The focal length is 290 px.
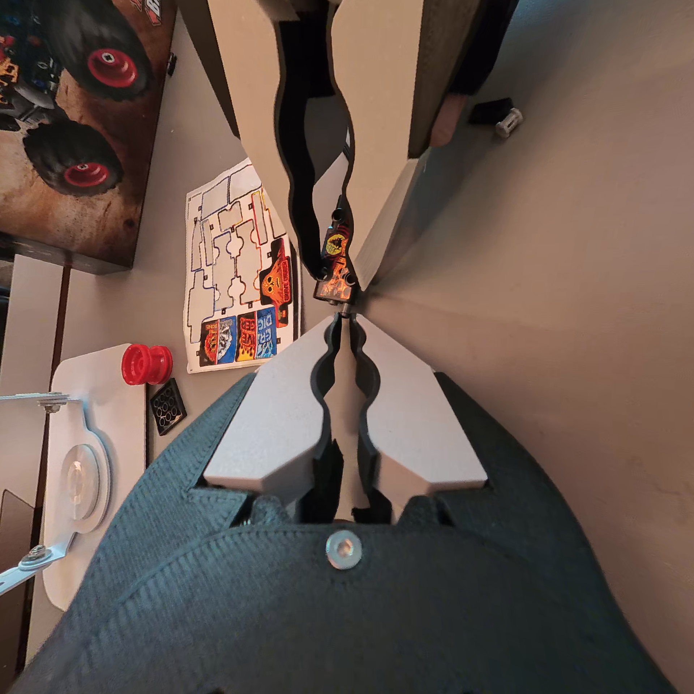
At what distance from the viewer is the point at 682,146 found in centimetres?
10.3

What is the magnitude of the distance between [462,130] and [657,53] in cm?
6.8

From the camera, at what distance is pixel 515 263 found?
12.4 centimetres

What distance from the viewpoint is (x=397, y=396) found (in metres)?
0.085

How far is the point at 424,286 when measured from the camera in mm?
141

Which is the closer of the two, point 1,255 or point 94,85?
point 94,85

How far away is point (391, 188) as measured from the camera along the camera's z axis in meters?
0.099

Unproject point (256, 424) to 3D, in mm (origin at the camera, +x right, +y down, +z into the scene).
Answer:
(-24, 20, 77)

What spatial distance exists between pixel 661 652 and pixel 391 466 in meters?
0.120

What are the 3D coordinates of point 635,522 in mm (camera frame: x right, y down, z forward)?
(99, 61, 101)

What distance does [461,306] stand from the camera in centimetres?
13.2

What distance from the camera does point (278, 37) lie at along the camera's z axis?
8.6cm

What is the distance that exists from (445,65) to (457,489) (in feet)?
0.335

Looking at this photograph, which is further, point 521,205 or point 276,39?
point 521,205

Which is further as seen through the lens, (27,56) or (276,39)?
(27,56)

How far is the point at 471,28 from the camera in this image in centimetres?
6.8

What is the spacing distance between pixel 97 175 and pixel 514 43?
0.290m

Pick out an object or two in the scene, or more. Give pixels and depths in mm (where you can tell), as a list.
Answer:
- panel (335, 262): 149 mm
- small grey pin (345, 311)
